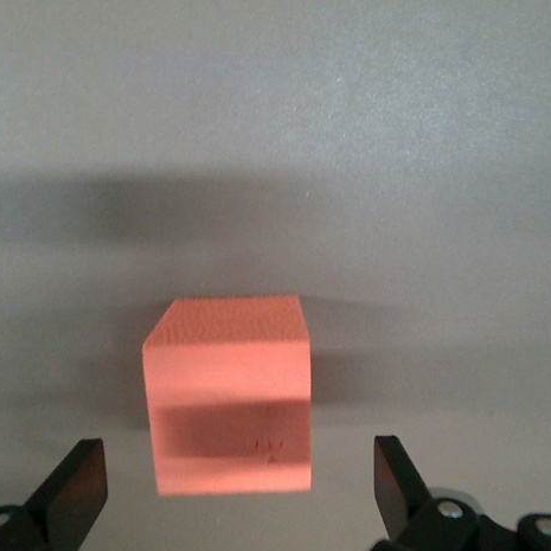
* **the orange block horizontal offset from tool tip:** 0.2 inches to the left
* **the orange block offset above or below gripper aim (wrist camera):** 1.4 inches up
